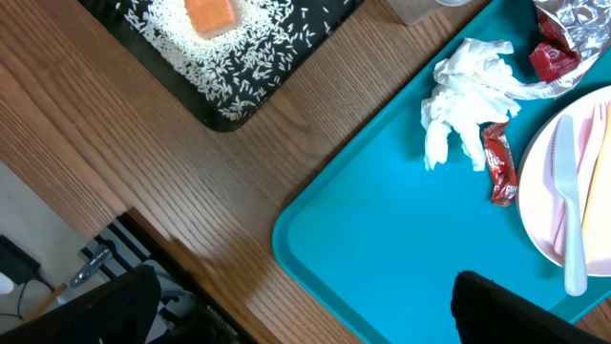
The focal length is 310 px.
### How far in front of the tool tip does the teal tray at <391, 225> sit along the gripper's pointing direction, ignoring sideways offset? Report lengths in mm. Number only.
192

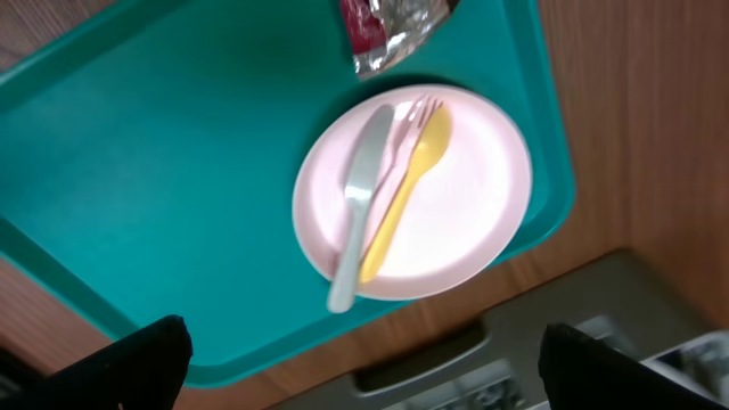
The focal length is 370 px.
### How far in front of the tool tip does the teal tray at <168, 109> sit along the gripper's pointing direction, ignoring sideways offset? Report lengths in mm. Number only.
181

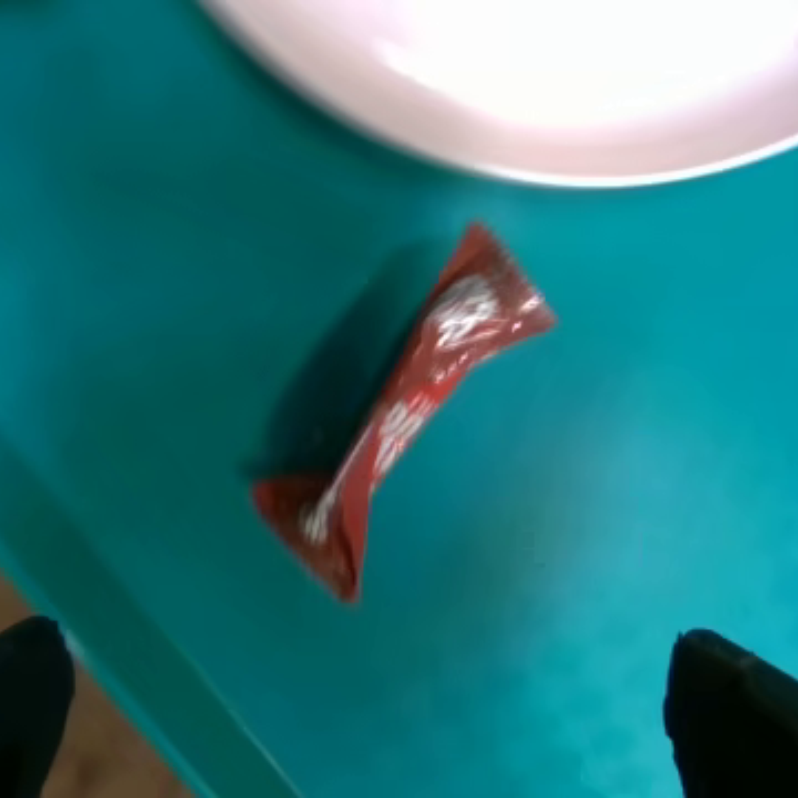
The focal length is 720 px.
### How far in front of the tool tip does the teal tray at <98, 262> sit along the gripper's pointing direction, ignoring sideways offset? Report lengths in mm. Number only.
88

